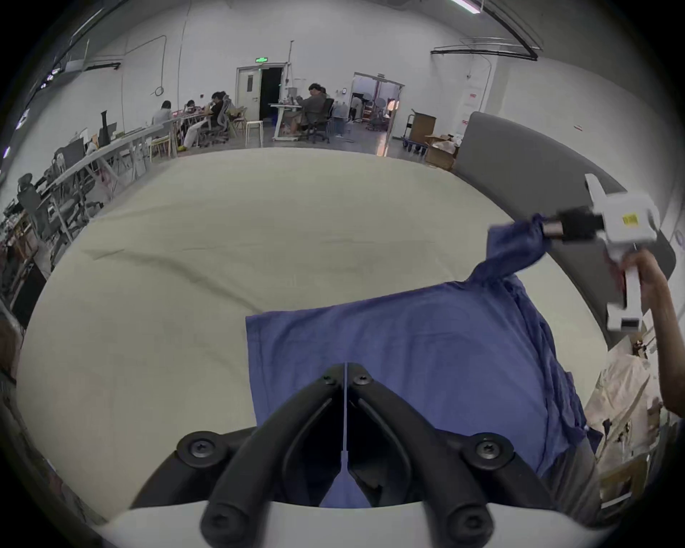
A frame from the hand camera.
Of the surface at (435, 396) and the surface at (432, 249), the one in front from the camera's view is the surface at (435, 396).
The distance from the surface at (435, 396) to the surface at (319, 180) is 674 millimeters.
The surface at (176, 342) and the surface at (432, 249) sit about 524 millimeters from each other.
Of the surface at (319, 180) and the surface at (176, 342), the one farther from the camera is the surface at (319, 180).
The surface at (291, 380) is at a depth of 214 millimeters.
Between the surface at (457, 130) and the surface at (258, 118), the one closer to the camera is the surface at (258, 118).
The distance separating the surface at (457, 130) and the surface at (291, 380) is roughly 8884 millimeters.
